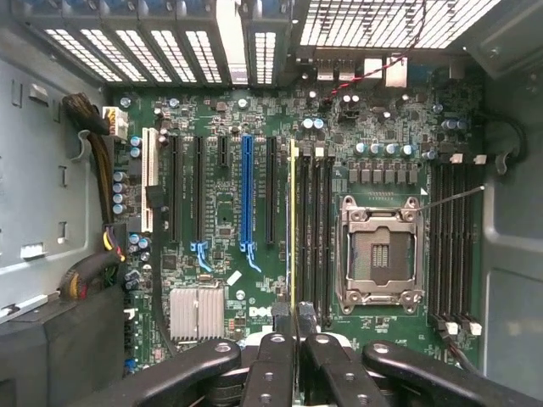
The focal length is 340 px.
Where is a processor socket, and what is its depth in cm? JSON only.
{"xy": [379, 255], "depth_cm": 28.9}
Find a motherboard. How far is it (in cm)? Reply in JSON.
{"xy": [222, 213], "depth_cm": 28.8}
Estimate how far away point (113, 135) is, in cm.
26.2
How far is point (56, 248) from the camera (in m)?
0.220
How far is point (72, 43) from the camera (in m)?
0.205
